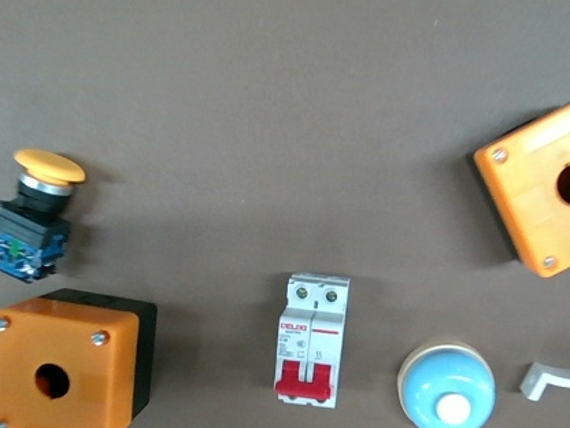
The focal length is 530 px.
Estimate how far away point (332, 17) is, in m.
0.325
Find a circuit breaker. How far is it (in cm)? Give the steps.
Position in the image: (313, 320)
Edge pixels: (303, 403), (317, 275)
Size in pixels = √((317 − 303)² + (403 − 275)²) = 129 px
Real size ≈ 7.6 cm
Depth = focal length × real size / size in pixels = 530 × 7.6 / 129 = 31.2 cm
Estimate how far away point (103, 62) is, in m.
0.335
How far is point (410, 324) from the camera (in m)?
0.360
